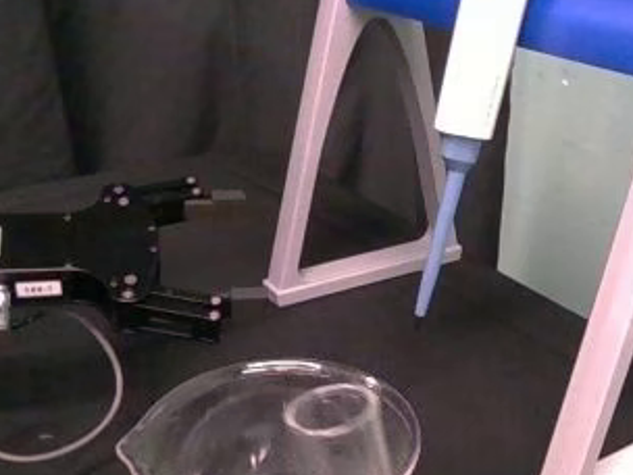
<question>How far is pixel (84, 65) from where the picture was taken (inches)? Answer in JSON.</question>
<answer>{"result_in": 32.4}</answer>
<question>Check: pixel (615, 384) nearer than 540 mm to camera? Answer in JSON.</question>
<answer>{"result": true}</answer>
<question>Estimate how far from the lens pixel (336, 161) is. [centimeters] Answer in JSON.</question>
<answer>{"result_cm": 94.6}</answer>
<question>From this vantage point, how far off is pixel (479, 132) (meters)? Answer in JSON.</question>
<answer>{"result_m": 0.402}</answer>
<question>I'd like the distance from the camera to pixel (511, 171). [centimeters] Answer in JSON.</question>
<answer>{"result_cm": 101.7}</answer>
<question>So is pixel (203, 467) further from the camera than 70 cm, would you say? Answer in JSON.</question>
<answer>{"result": false}</answer>
